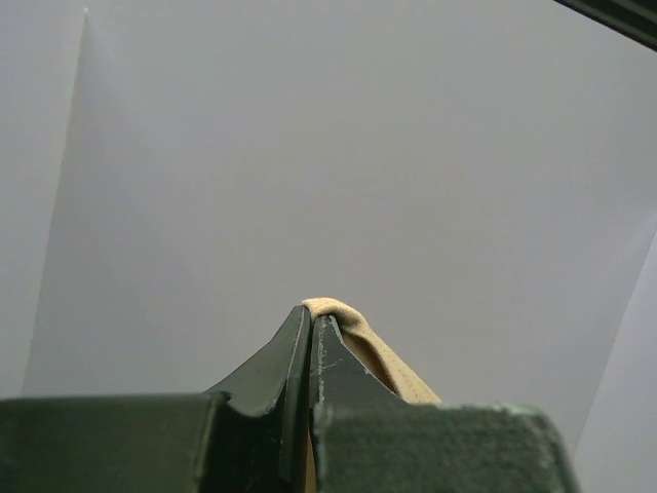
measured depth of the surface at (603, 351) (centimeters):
93
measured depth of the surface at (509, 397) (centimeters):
90
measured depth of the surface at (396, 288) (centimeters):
77
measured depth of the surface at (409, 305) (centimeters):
79
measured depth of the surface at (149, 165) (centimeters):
63
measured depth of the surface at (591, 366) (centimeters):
94
